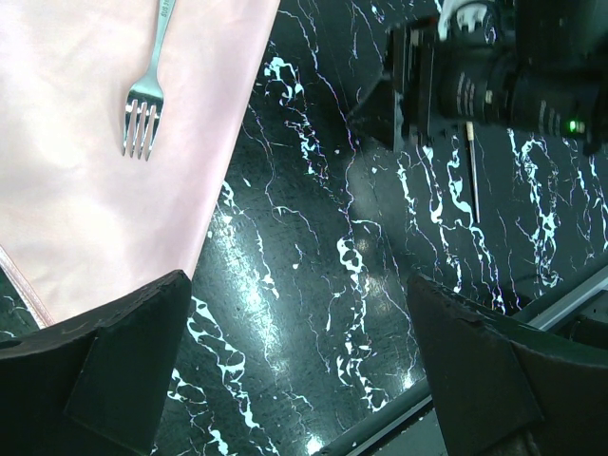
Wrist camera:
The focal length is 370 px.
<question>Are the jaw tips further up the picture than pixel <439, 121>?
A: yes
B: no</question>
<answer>B: no</answer>
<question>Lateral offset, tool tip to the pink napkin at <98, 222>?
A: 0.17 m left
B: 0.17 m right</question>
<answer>A: 0.17 m left</answer>
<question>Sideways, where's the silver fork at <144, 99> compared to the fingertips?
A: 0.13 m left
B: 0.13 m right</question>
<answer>A: 0.13 m left</answer>
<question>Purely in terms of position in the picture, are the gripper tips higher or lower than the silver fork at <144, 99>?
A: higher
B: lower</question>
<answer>B: lower</answer>
